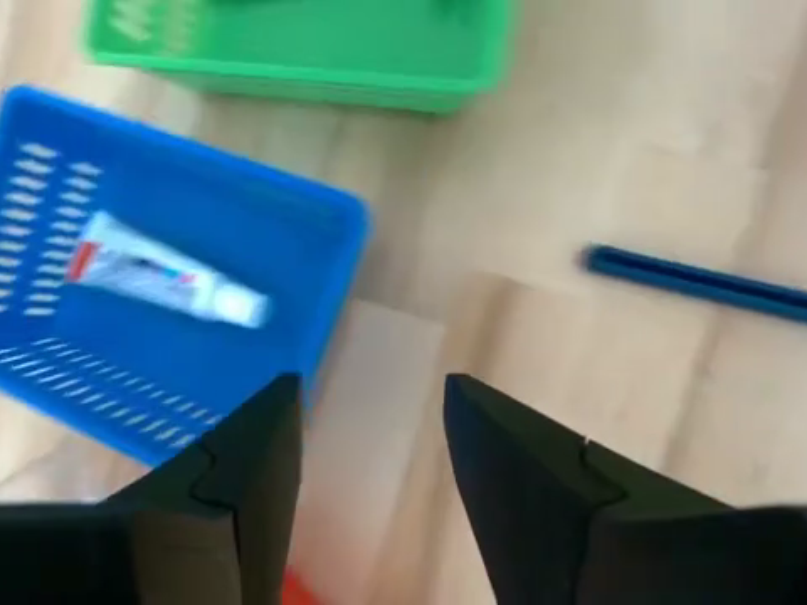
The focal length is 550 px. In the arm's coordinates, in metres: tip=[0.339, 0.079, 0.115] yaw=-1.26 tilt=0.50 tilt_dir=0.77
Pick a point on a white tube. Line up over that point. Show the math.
White tube: at (170, 279)
Where the gripper would land: (422, 379)
Error right in the picture ≈ -0.103 m
Error up in the picture ≈ 0.042 m
Picture right, in the arm's axes = (cos(yaw), sin(yaw)) = (cos(-1.26), sin(-1.26)) = (0.306, -0.952)
Picture up, in the arm's axes = (-sin(yaw), cos(yaw)) = (0.952, 0.306)
Move = error right · picture right + error up · picture up = -0.103 · (0.306, -0.952) + 0.042 · (0.952, 0.306) = (0.008, 0.111) m
Target = tip + move = (0.339, 0.079) + (0.008, 0.111) = (0.347, 0.190) m
Length of the move = √(0.008² + 0.111²) = 0.111 m
Lined up to begin with (within 0.02 m)? 0.111 ≥ 0.02, so no
